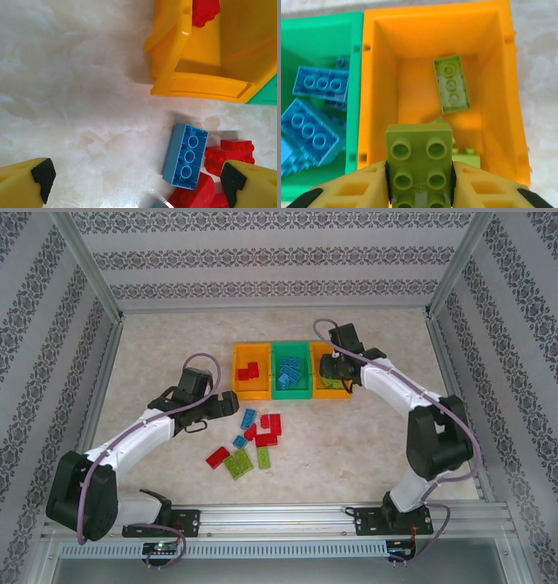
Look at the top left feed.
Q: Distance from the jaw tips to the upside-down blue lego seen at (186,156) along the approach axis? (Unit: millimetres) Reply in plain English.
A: To be level with the upside-down blue lego seen at (186,156), the gripper must still advance 73 mm.
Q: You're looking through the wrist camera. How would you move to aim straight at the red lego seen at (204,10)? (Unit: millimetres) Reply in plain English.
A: Depth aside, aligning with the red lego seen at (204,10) needs a move of 73 mm right and 84 mm up.
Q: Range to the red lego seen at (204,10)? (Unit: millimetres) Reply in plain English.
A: The distance from the camera to the red lego seen at (204,10) is 184 mm.
